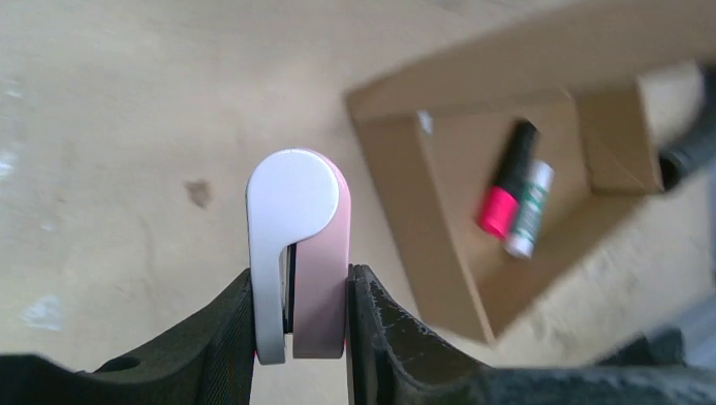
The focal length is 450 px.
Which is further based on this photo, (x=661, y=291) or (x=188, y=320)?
(x=661, y=291)

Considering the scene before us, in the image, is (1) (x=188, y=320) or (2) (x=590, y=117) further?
(2) (x=590, y=117)

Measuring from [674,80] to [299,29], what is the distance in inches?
20.76

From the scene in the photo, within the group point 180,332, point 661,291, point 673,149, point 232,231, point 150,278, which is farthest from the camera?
point 661,291

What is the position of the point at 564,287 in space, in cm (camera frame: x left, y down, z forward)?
(-20.1, 8.3, 44.8)

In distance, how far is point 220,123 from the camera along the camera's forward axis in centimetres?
25.4

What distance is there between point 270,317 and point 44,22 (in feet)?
0.628

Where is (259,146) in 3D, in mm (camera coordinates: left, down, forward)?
(60, -34, 267)

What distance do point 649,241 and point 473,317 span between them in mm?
369

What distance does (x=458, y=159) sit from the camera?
0.361 meters

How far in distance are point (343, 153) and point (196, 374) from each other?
0.238m

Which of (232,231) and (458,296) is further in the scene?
(458,296)

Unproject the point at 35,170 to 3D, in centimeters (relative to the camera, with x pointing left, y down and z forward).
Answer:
(15.5, -1.5, 20.3)

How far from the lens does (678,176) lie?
476 mm

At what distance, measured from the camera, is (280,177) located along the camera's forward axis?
0.116 meters

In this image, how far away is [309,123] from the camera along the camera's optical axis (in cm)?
28.6

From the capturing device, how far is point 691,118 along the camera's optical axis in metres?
0.603

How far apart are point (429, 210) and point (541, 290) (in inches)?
4.84

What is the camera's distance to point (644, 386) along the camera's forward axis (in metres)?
0.035

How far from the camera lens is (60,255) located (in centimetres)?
20.9

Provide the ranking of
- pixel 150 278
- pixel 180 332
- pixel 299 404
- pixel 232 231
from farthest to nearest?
pixel 299 404
pixel 232 231
pixel 150 278
pixel 180 332

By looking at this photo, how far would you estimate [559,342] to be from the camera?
0.444 meters

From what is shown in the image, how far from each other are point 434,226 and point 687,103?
1.693 feet
